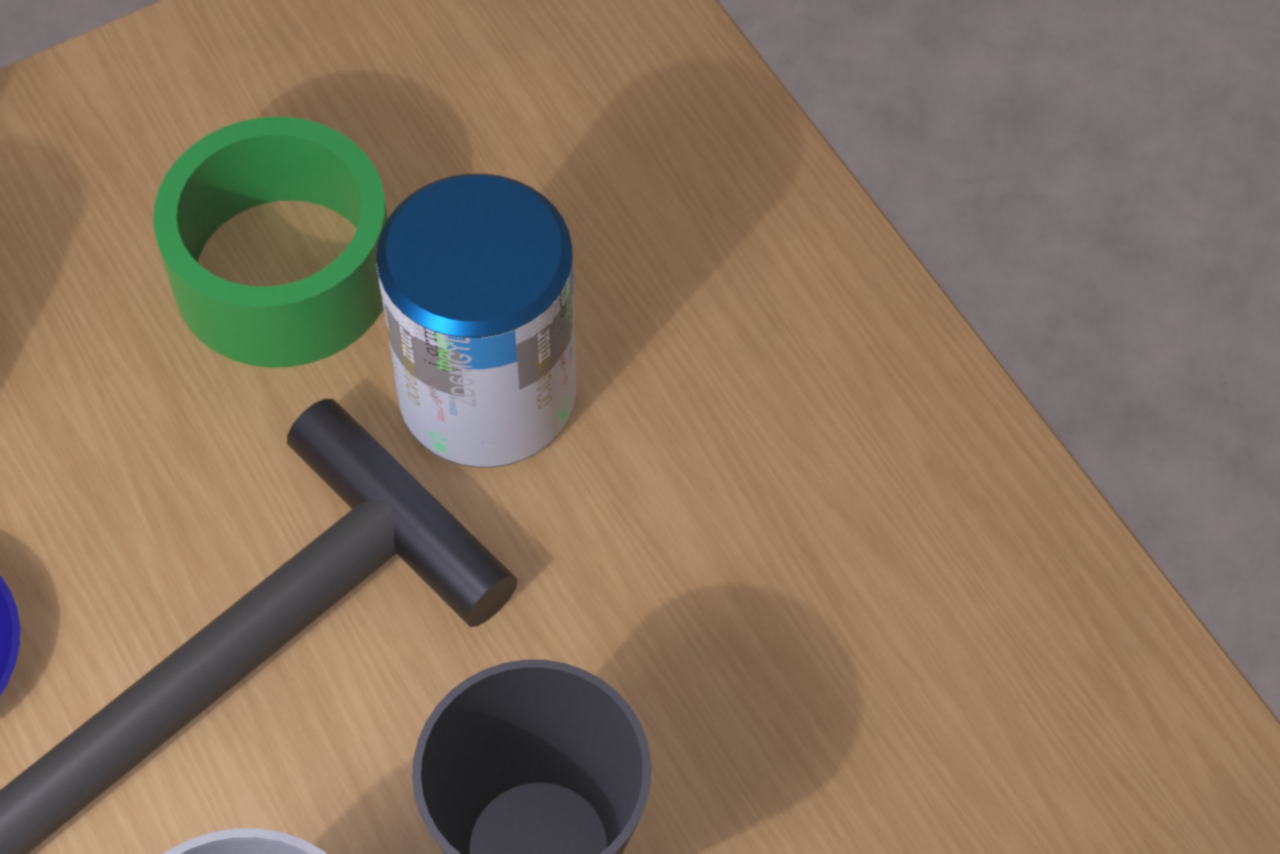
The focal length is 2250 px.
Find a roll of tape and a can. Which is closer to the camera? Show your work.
Roll of tape: at (255, 179), depth ≈ 97.0 cm
Can: at (480, 317), depth ≈ 83.0 cm
Depths: 83.0 < 97.0
Closer to the camera: can
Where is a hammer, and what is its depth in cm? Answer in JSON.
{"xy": [266, 619], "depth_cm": 86.3}
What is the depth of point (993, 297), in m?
1.864
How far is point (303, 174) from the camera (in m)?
0.969
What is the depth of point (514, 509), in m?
0.915
